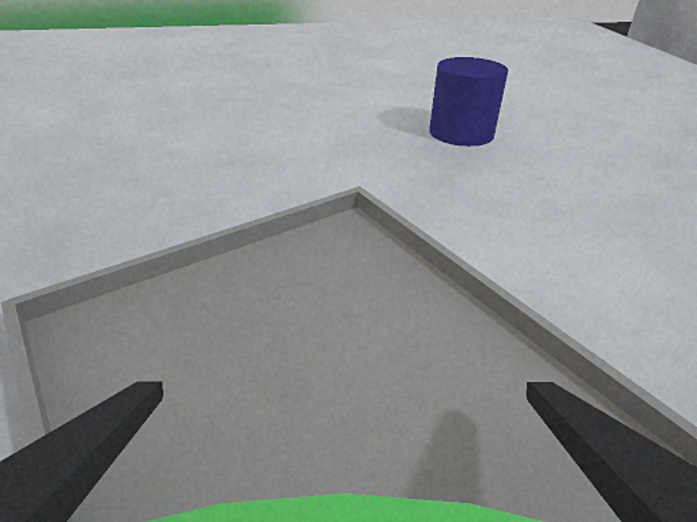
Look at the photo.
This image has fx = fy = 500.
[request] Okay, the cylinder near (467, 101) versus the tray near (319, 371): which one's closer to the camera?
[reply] tray
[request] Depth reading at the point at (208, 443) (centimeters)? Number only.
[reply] 14.9
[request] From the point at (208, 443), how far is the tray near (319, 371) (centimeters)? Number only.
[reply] 4.2
